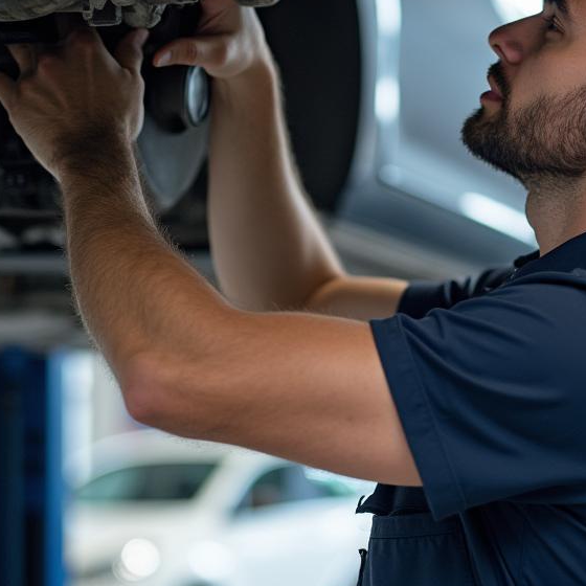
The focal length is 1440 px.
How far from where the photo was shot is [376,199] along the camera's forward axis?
2288 millimetres

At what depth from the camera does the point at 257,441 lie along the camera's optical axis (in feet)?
3.93

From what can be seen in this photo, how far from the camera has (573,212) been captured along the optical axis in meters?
1.44

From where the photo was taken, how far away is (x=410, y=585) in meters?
1.33

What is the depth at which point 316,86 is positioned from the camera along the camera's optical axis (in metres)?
2.20

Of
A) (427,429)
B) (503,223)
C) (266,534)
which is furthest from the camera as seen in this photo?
(266,534)

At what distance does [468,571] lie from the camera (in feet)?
4.27

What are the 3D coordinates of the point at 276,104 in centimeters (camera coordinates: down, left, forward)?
(-23, 2, 178)

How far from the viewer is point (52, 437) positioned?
3866 mm

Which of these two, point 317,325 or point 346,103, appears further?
point 346,103

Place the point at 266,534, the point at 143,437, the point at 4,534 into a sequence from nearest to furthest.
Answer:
the point at 4,534 → the point at 266,534 → the point at 143,437

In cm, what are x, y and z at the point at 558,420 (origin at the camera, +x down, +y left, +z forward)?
(10, -22, 119)

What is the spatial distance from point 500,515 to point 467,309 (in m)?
0.20

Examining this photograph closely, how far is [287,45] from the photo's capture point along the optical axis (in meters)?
2.17

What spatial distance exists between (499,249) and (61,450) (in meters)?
1.63

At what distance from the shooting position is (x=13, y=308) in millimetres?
2871

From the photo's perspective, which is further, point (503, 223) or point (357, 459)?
point (503, 223)

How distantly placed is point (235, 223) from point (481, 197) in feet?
2.90

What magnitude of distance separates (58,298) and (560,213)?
5.20 feet

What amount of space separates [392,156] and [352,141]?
11cm

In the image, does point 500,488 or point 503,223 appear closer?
point 500,488

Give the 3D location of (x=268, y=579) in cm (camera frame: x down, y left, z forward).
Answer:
(136, 12, 685)

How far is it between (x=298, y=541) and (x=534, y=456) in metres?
5.89
